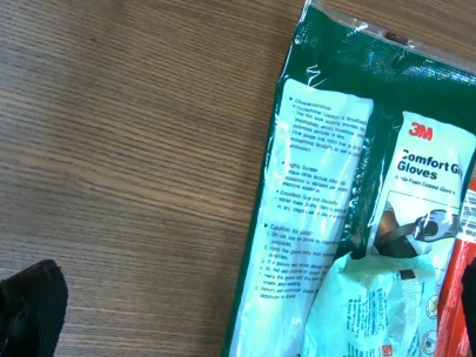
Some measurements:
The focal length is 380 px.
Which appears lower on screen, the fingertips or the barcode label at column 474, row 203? The fingertips are lower in the picture.
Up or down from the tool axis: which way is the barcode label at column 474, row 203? It's down in the gripper's frame.
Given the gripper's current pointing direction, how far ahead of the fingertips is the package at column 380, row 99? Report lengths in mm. Roughly 132 mm.
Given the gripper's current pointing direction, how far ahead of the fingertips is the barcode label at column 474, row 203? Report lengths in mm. Roughly 128 mm.
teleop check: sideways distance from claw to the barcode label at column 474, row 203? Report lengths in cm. It's 13.0 cm right.
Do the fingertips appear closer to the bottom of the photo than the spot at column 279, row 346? No.
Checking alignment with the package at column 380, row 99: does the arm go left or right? For the package at column 380, row 99, it's right.
